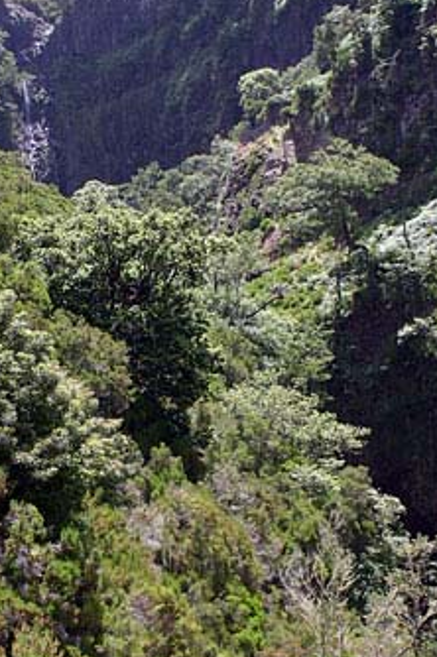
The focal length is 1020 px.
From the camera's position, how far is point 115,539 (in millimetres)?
13849

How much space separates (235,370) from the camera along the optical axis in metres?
25.5

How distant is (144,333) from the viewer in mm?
19655

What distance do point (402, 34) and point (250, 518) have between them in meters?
27.0

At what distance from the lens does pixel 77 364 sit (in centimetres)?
1730

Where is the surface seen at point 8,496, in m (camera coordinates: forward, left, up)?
(12.31, 2.59, -2.08)

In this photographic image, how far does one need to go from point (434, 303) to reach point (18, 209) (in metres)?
13.3

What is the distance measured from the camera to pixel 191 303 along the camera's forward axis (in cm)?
2047

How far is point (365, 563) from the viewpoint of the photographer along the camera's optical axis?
21.6m

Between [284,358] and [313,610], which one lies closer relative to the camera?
[313,610]

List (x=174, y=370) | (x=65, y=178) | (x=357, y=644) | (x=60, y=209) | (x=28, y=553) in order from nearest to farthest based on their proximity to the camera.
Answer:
1. (x=28, y=553)
2. (x=357, y=644)
3. (x=174, y=370)
4. (x=60, y=209)
5. (x=65, y=178)

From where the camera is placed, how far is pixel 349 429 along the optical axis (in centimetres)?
2453

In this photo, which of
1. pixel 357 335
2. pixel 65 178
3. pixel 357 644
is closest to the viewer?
pixel 357 644

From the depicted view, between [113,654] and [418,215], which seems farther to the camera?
[418,215]

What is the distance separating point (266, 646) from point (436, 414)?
16.7 meters

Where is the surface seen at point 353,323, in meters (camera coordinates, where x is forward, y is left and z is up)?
(32.62, -4.22, 0.13)

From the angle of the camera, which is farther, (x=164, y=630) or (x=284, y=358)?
(x=284, y=358)

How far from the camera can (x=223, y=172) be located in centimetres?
5083

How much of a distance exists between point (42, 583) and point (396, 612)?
8063mm

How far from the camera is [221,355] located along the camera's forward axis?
21.2 m

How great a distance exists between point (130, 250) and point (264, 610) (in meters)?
7.88

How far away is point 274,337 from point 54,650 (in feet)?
71.4

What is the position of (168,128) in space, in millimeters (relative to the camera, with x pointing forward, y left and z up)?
(69068, 3450, 13412)
